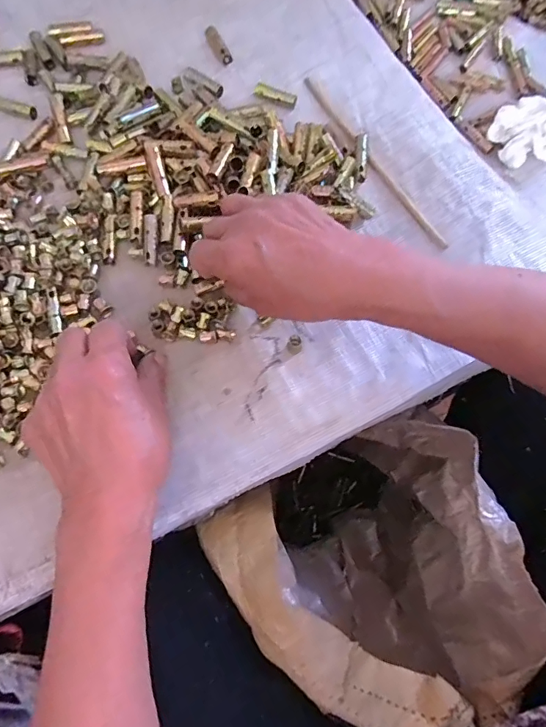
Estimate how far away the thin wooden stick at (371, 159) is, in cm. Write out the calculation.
Opposite edges: (305, 78), (444, 249)
Real size ≈ 19.2 cm
Apparent size = √((444 − 305)² + (249 − 78)²) = 220 px
Focal length ≈ 460 px
Distance from the camera = focal length × real size / apparent size = 460 × 19.2 / 220 = 40.1 cm
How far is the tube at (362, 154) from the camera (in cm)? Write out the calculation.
Opposite edges: (362, 133), (360, 182)
Real size ≈ 4.2 cm
Apparent size = √((362 − 360)² + (182 − 133)²) = 49 px
Distance from the camera = focal length × real size / apparent size = 460 × 4.2 / 49 = 39.4 cm
